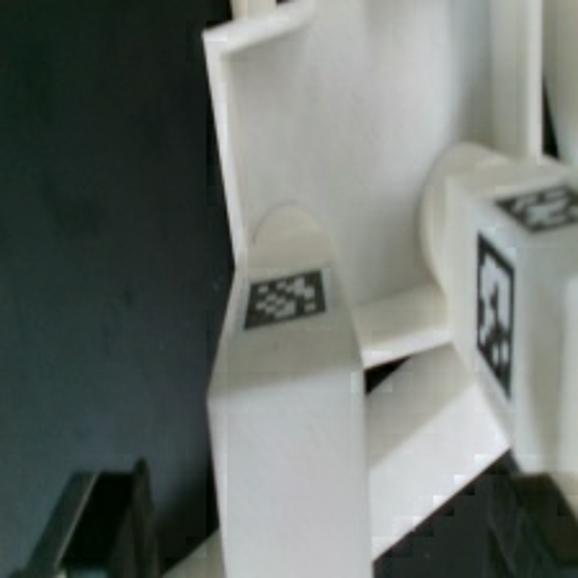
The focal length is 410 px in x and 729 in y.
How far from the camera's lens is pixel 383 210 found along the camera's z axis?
0.524ft

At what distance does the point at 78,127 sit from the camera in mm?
155

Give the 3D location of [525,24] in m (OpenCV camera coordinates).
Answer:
(0.072, -0.045, 0.127)

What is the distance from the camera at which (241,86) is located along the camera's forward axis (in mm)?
151

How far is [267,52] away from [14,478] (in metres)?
0.152

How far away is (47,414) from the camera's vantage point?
0.576 feet

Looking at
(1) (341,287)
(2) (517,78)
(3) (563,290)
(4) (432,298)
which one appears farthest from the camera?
(4) (432,298)

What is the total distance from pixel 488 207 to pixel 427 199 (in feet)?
0.151

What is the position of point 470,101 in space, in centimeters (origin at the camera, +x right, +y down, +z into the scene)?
(6.7, -3.8, 15.3)

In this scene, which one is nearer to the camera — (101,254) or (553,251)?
(553,251)

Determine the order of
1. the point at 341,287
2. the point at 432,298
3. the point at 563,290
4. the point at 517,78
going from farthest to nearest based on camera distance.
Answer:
the point at 432,298, the point at 517,78, the point at 341,287, the point at 563,290

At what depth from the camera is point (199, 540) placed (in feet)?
0.614

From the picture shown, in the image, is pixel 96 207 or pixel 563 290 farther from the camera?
pixel 96 207

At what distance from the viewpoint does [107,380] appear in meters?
0.173

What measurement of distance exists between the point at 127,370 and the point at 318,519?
0.118 m

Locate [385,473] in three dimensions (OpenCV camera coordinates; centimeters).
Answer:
(3.5, 4.0, 15.4)

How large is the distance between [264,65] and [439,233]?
7.1cm

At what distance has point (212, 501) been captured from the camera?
18.4 centimetres

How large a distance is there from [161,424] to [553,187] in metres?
0.152

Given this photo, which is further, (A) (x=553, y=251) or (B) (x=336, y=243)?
(B) (x=336, y=243)

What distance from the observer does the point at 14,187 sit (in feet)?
0.521

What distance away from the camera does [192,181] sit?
0.160 m

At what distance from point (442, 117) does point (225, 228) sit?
0.087 meters
